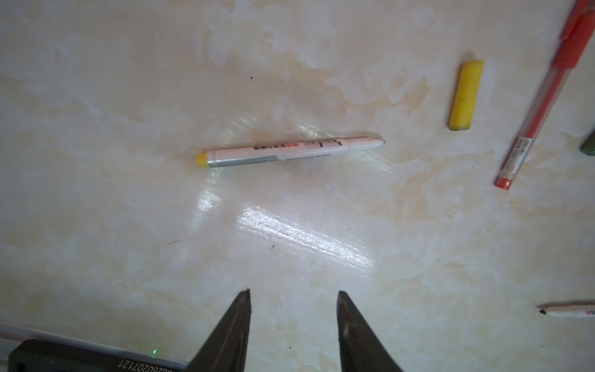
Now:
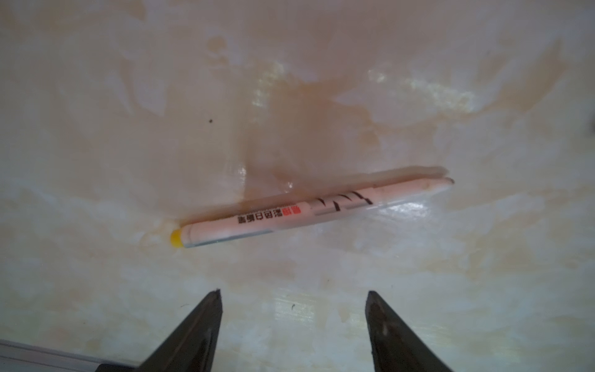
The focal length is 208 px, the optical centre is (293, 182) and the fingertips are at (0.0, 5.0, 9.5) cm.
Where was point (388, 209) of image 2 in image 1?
[349, 157]
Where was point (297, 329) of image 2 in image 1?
[272, 275]
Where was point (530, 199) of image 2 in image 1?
[423, 163]
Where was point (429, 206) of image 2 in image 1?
[372, 159]
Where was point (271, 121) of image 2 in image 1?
[289, 87]
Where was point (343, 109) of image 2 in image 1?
[330, 88]
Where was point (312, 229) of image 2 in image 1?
[300, 167]
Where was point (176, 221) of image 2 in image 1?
[200, 149]
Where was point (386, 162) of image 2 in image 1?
[350, 126]
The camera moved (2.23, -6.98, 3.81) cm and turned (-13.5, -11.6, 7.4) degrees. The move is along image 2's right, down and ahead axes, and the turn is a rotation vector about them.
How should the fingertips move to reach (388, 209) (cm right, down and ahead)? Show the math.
In image 1: (349, 157)
Lens distortion: small
With the camera's turn undone = (349, 157) rotated by (13.5, 11.6, -7.4) degrees = (395, 89)
Disparity in y = 89 - 209 = -120 px
Pixels from centre = 89 - 182 = -93 px
Depth = (focal length * move down - pixels from centre * move ahead) / disparity = (208 * (-6.98) - (-93) * 3.81) / (-120) = (-1451.84 - (-354.33)) / (-120) = -1097.51 / (-120) = 9.1 cm
Right of the camera = (x - centre x) * depth / focal length = (388 - 293) * 9.1 / 208 = 4.2 cm
Down from the camera = (y - centre y) * depth / focal length = (209 - 182) * 9.1 / 208 = 1.2 cm
Offset = (right, down, depth) - fingertips = (4.2, 1.2, 9.1) - (0.0, 5.0, 9.5) = (4.2, -3.8, -0.4) cm
Between the fingers? no
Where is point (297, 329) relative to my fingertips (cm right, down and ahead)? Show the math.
In image 1: (272, 275)
Lens distortion: small
With the camera's turn undone = (272, 275) rotated by (13.5, 11.6, -7.4) degrees = (323, 220)
Disparity in y = 220 - 329 = -109 px
Pixels from centre = 220 - 182 = 38 px
Depth = (focal length * move down - pixels from centre * move ahead) / disparity = (208 * (-6.98) - 38 * 3.81) / (-109) = (-1451.84 - 144.78) / (-109) = -1596.62 / (-109) = 14.6 cm
Right of the camera: about 0.3 cm
Down from the camera: about 9.7 cm
Offset = (right, down, depth) - fingertips = (0.3, 9.7, 14.6) - (0.0, 5.0, 9.5) = (0.3, 4.7, 5.1) cm
Between the fingers? no
